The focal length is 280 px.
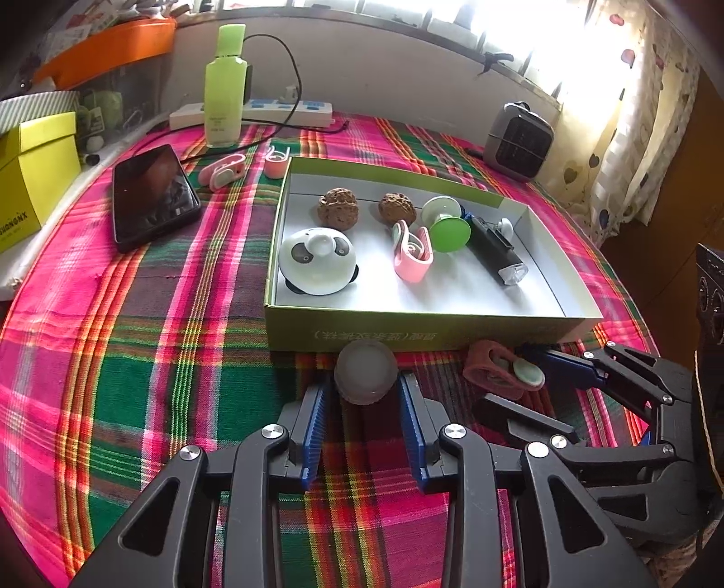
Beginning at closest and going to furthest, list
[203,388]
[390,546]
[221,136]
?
[390,546] → [203,388] → [221,136]

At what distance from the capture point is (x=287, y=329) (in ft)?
0.377

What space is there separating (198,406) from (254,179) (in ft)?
0.636

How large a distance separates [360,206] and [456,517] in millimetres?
215

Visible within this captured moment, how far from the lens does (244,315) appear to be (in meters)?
0.138

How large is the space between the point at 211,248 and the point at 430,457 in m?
0.169

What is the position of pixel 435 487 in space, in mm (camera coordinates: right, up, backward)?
(20, -50, -64)

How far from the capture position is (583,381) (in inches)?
4.68

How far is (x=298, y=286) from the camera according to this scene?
0.147 m

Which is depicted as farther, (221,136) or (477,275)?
(221,136)

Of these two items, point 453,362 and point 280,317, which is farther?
point 453,362

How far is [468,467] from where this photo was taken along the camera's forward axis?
0.061 metres

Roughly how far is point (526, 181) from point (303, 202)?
0.427 metres

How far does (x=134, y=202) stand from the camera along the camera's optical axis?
16.0 centimetres

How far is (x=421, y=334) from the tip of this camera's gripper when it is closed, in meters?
0.036

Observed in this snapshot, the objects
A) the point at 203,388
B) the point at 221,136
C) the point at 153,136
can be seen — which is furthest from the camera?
the point at 153,136

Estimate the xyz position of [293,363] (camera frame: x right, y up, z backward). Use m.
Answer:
(-0.033, -0.027, -0.130)

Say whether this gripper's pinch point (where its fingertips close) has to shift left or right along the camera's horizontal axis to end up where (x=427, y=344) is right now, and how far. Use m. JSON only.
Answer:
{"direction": "right", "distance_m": 0.034}

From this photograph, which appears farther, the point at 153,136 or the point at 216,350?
the point at 153,136

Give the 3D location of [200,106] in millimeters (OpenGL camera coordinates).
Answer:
(-254, 315, -297)

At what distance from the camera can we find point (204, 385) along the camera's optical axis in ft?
0.368

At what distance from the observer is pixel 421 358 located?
5.79 inches

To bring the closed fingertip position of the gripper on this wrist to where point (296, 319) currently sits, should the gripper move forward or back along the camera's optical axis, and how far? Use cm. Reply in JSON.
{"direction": "back", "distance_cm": 2.1}

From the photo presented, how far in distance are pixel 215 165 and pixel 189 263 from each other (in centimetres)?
10.9

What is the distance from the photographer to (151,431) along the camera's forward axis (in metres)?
0.091

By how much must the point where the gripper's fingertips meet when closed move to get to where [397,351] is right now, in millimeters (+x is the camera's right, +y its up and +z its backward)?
(19, 12, -13)

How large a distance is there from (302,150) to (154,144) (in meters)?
0.219
